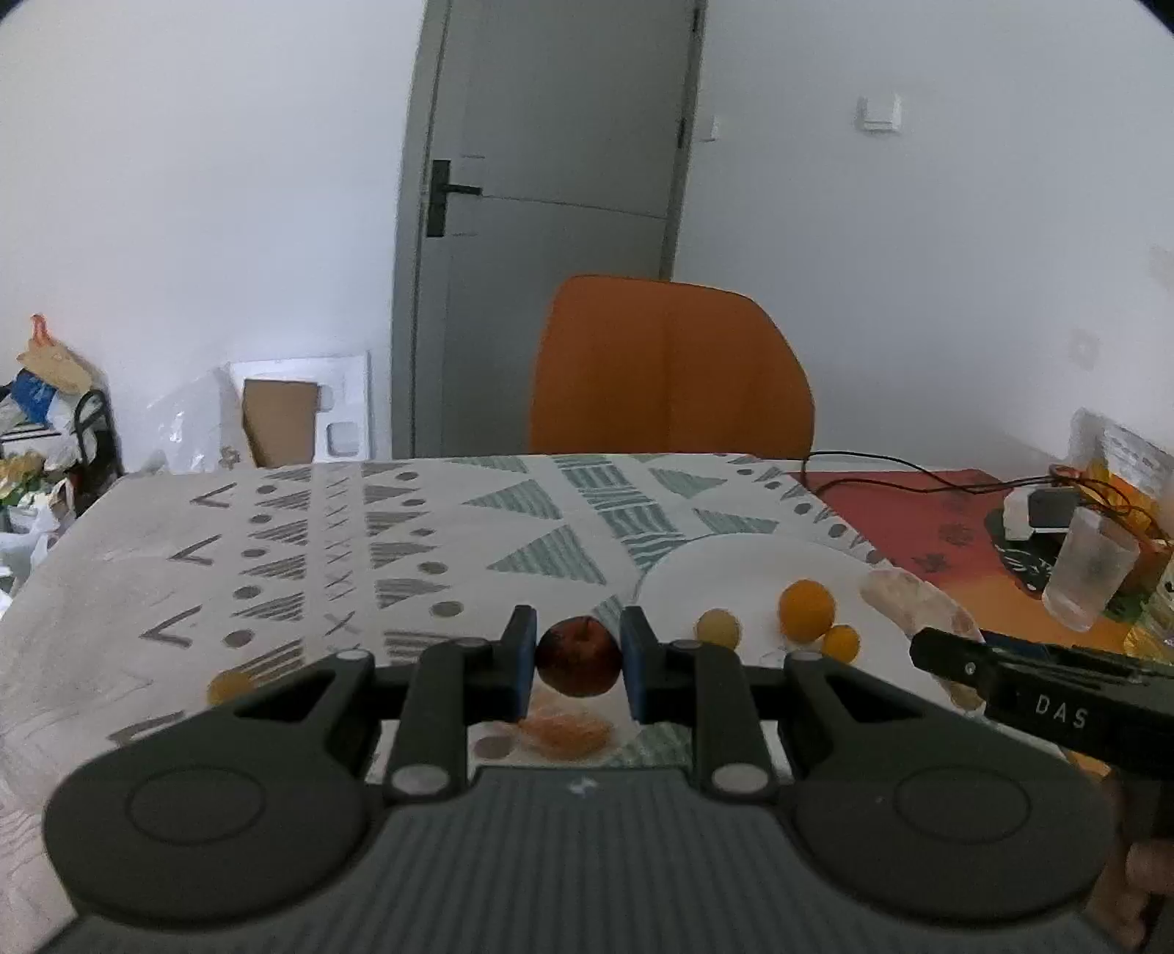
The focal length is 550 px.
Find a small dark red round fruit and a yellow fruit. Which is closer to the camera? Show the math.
Small dark red round fruit: at (577, 657), depth ≈ 12.4 cm
Yellow fruit: at (719, 627), depth ≈ 30.1 cm
Depths: 12.4 < 30.1
Answer: small dark red round fruit
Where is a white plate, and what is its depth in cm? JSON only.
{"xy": [739, 574], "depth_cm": 35.2}
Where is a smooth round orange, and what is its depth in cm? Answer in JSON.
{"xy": [805, 604], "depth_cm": 31.0}
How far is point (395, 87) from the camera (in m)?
1.185
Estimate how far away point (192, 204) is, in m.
1.127
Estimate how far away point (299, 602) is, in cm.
29.8
